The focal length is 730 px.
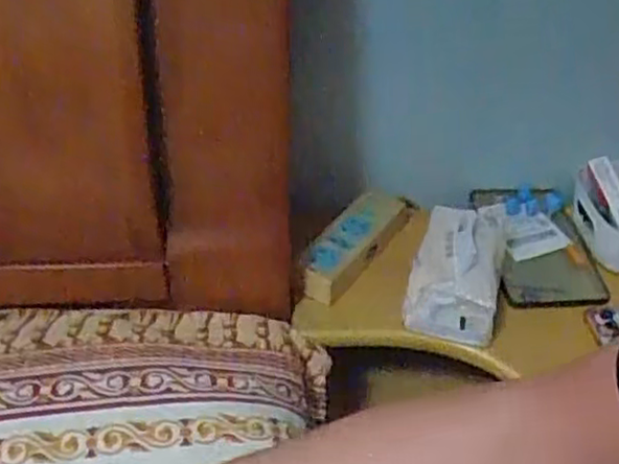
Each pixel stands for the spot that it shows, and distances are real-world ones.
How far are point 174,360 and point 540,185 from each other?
0.53m

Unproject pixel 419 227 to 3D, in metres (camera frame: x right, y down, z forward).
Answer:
(0.138, -0.006, 0.896)

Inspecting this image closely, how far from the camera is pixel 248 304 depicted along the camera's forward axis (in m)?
0.75

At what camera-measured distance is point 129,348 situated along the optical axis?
66.8 cm

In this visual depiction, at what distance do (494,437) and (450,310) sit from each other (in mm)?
371

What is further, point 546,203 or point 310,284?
point 546,203

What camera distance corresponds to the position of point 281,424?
621 mm

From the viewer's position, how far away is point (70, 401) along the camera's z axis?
624 millimetres

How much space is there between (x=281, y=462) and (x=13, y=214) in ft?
1.34

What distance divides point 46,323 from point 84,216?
11.6 cm

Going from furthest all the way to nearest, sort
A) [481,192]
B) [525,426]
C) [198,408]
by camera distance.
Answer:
1. [481,192]
2. [198,408]
3. [525,426]

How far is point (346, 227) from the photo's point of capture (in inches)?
32.49

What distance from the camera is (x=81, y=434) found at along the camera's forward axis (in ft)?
1.99

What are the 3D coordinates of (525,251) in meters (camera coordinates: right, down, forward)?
(0.264, 0.024, 0.872)

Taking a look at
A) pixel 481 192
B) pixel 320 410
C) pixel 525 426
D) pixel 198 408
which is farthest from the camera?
pixel 481 192

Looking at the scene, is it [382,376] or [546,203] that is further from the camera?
[546,203]

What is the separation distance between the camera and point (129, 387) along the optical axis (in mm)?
635

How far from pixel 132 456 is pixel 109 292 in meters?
0.19

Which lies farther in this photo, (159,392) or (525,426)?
(159,392)

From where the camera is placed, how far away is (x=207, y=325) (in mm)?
721

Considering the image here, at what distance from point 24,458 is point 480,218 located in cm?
49.1

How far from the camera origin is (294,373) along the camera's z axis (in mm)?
700

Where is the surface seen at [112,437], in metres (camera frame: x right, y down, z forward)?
(-0.156, 0.163, 0.603)
